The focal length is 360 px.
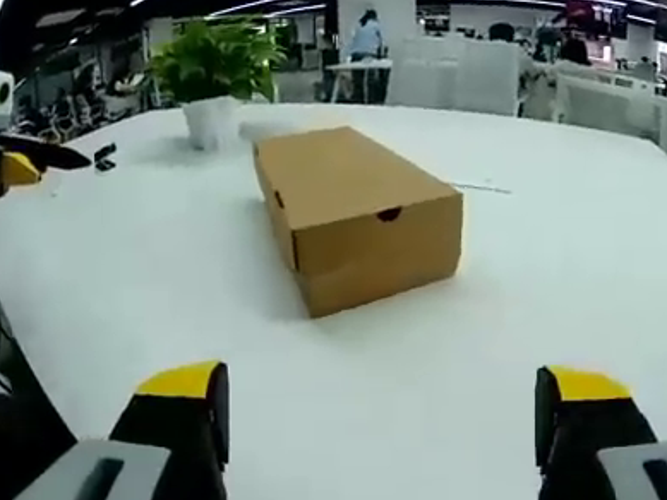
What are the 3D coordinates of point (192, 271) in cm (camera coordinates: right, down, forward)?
(-16.6, 2.8, 40.3)

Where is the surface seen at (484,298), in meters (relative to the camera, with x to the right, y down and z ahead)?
(0.143, 0.050, 0.322)

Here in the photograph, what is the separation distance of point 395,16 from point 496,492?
5964 millimetres

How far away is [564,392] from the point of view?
8.2cm

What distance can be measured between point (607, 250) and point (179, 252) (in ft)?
1.775

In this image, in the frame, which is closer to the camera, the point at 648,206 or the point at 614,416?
the point at 614,416

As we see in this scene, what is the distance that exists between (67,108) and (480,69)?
5.805 m

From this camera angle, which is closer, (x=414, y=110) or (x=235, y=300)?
(x=235, y=300)

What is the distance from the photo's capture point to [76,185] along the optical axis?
28.91 inches

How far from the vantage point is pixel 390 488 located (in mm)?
186

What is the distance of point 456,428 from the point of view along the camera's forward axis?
216 mm

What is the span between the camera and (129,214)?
1.810 feet

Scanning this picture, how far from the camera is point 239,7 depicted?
4.901 metres

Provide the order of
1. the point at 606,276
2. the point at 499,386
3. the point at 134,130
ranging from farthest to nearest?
the point at 134,130
the point at 606,276
the point at 499,386

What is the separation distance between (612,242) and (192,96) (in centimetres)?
87.2

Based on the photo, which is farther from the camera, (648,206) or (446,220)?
(648,206)

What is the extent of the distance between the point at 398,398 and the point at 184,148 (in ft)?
2.835

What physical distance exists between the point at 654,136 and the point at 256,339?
1.190 meters

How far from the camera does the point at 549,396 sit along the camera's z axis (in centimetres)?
8.4

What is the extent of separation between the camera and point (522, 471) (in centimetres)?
17.7

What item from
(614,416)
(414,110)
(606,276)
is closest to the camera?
(614,416)

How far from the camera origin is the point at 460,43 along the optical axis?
1031 mm

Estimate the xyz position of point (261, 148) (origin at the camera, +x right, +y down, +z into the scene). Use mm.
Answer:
(-102, -140, 482)
